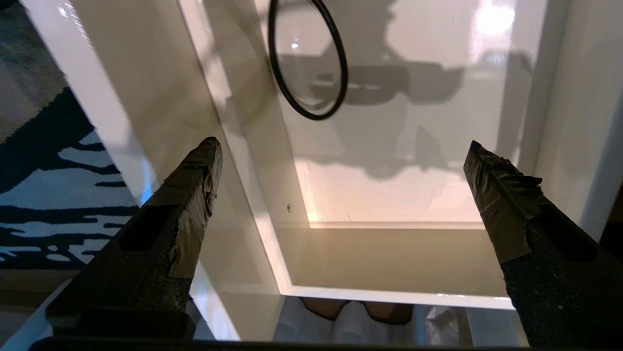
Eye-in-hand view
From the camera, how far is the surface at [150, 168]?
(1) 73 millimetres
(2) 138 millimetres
2
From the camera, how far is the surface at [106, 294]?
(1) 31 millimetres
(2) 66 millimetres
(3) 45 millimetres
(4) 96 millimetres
2
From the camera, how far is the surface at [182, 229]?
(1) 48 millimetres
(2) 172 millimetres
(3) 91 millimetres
3
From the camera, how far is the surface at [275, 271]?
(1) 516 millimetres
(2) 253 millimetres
2
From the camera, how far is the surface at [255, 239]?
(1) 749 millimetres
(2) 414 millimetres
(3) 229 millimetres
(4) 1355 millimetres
3
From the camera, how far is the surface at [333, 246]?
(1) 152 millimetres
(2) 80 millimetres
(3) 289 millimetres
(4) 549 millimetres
3
